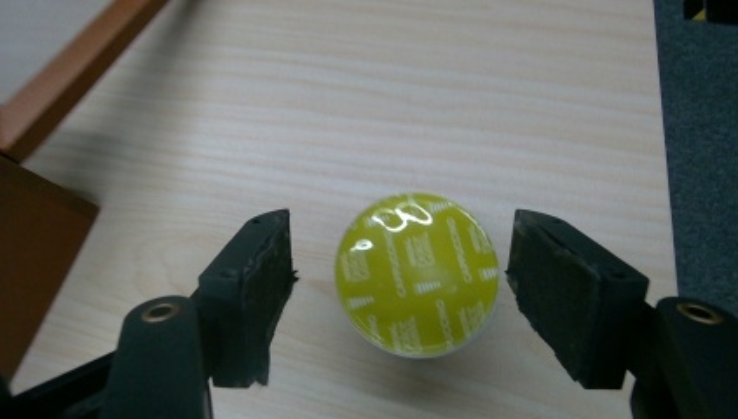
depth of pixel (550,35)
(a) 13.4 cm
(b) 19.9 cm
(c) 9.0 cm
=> b
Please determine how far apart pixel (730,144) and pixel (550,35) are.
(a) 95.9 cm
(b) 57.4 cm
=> a
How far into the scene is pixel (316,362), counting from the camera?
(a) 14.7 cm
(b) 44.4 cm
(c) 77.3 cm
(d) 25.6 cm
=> a
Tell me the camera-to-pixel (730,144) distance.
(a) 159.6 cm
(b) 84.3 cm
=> b
